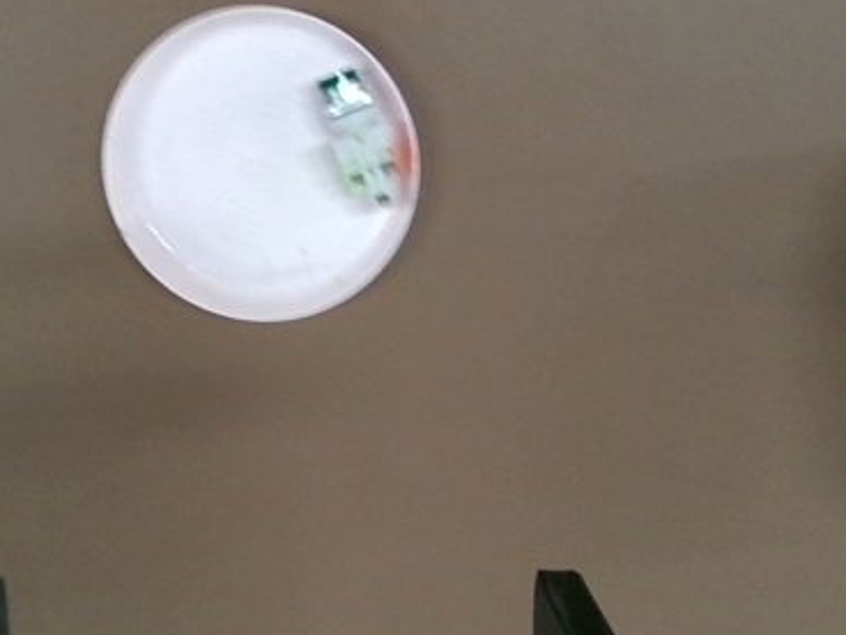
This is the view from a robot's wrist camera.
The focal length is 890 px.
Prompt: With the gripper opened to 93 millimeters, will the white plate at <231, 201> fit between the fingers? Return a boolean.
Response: False

